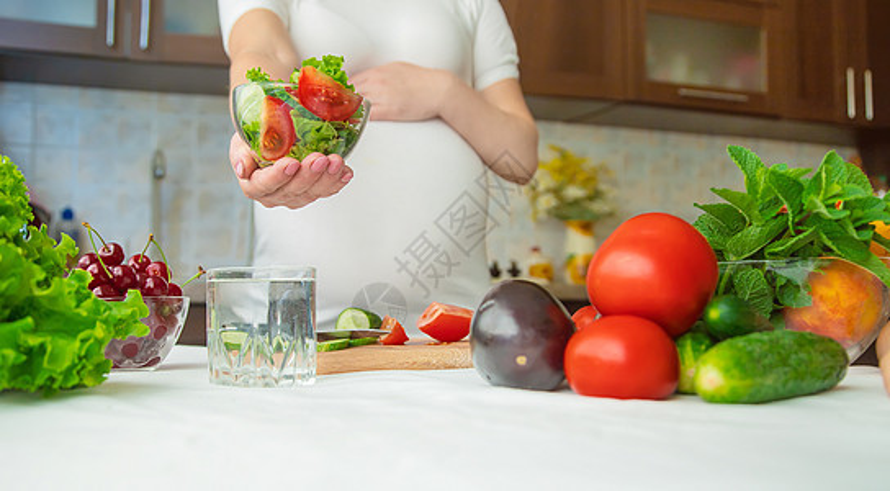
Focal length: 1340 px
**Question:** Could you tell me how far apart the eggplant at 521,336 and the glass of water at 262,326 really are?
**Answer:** about 0.221 m

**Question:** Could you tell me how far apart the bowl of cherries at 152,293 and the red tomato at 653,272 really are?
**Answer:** about 0.472 m

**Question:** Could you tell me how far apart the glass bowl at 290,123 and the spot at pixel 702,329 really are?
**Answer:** about 0.476 m

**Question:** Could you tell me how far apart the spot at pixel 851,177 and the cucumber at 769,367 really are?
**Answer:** about 0.242 m

